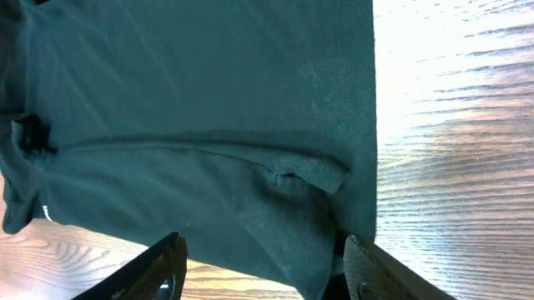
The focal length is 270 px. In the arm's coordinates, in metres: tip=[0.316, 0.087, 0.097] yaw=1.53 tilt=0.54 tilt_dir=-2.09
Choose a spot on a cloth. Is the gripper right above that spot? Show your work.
Cloth: pixel (188, 120)
Where the gripper would land: (335, 176)
Gap right in the picture: about -0.138 m
Gap up in the picture: about 0.030 m
Picture right, in the arm's axes = (cos(yaw), sin(yaw)) = (cos(1.53), sin(1.53)) = (0.041, 0.999)
Picture up, in the arm's axes = (-sin(yaw), cos(yaw)) = (-0.999, 0.041)
Move = gap right * picture right + gap up * picture up = -0.138 * (0.041, 0.999) + 0.030 * (-0.999, 0.041) = (-0.036, -0.137) m
Target = tip + move = (0.316, 0.087) + (-0.036, -0.137) = (0.280, -0.050) m
Length of the move = sqrt((-0.036)^2 + (-0.137)^2) = 0.142 m
Lined up (within 0.02 m)? 0.142 >= 0.02, so no
